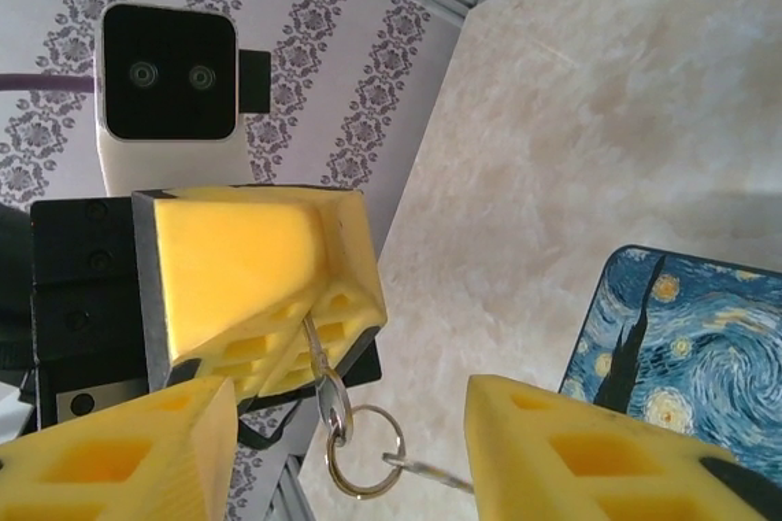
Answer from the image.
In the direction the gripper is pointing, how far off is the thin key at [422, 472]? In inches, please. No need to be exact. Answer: About 9 in.
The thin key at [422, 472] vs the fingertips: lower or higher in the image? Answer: Lower.
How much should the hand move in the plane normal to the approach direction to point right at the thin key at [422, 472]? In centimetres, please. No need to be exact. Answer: Right by 6 cm / down by 33 cm.
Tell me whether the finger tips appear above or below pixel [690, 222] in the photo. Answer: Below.
